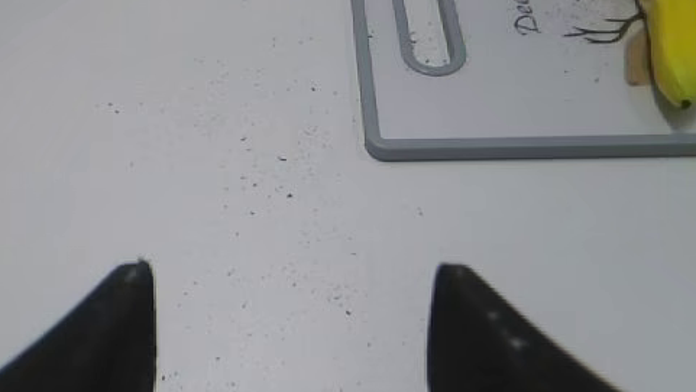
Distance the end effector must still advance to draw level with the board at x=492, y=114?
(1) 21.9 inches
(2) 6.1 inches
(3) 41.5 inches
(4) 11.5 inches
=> (4) 11.5 inches
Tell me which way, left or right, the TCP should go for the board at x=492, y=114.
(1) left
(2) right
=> (2) right
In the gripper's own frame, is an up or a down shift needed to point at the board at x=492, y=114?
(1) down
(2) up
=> (1) down
